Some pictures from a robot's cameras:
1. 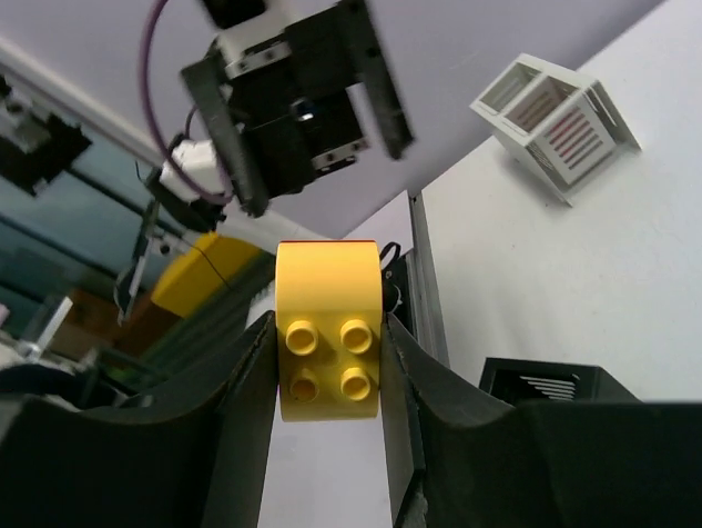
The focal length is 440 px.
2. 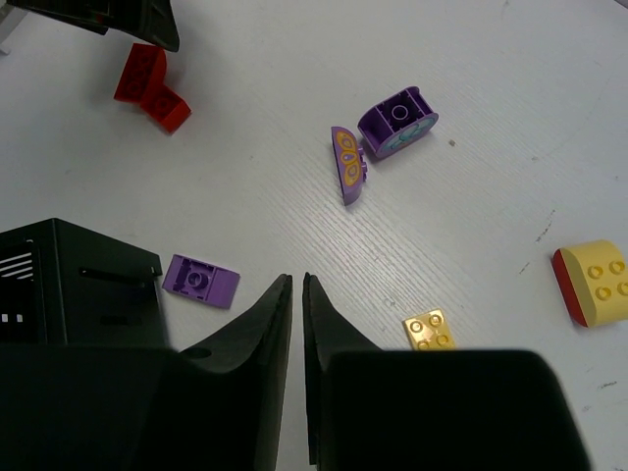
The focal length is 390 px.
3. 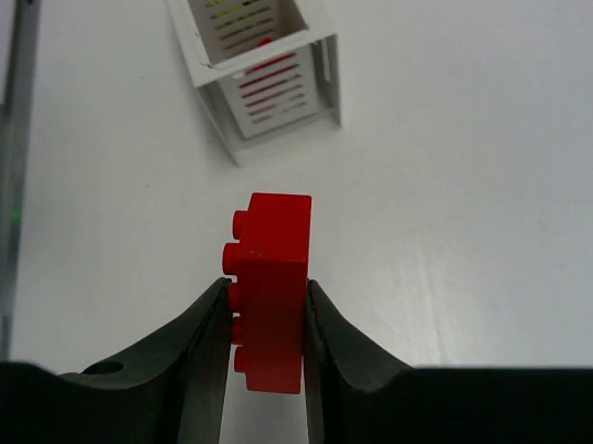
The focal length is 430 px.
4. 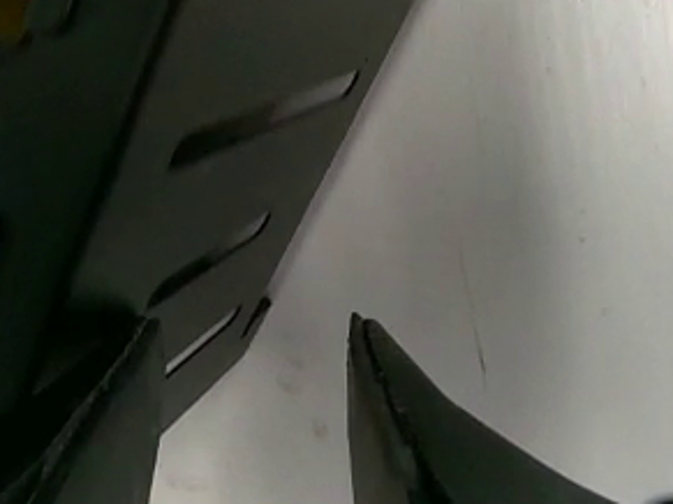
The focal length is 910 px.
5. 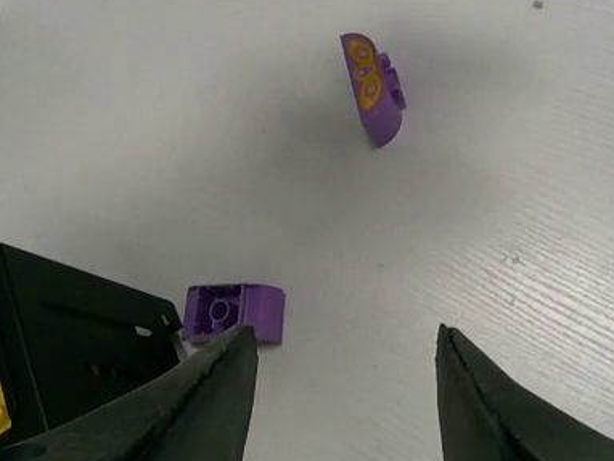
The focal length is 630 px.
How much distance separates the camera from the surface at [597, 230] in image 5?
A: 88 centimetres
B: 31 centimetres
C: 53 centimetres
B
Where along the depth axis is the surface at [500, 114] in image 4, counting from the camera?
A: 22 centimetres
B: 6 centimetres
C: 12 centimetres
A
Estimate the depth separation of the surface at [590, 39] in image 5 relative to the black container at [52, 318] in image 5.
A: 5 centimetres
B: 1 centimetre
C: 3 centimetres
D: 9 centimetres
A
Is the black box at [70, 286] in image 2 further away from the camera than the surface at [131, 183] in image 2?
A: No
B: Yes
A
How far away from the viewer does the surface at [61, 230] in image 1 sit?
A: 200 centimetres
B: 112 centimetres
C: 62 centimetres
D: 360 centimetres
D
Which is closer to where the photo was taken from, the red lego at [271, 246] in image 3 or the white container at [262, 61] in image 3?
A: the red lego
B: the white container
A
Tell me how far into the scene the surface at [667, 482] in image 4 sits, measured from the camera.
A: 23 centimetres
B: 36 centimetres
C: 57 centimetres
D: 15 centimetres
A
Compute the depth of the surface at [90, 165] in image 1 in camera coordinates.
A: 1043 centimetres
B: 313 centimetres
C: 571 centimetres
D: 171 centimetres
B
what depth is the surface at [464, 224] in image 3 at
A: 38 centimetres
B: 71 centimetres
A
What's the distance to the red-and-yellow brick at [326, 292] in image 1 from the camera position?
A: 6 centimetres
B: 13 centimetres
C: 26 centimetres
B
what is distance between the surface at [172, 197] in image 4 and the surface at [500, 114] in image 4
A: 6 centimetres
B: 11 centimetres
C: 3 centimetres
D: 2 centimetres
B
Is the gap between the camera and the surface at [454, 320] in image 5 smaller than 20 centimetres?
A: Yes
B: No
B
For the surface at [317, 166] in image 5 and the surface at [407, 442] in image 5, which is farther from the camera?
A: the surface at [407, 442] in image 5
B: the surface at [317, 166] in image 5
B
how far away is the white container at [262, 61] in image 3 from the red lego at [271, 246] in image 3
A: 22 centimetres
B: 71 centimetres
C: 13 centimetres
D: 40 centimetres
A
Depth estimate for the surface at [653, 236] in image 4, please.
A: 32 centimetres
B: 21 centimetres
B
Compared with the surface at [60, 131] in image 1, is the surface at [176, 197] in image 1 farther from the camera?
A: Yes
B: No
B
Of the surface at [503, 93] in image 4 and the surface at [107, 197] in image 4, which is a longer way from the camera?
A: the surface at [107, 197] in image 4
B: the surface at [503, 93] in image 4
B
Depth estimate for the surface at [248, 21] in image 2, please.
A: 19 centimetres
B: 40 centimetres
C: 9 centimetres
B
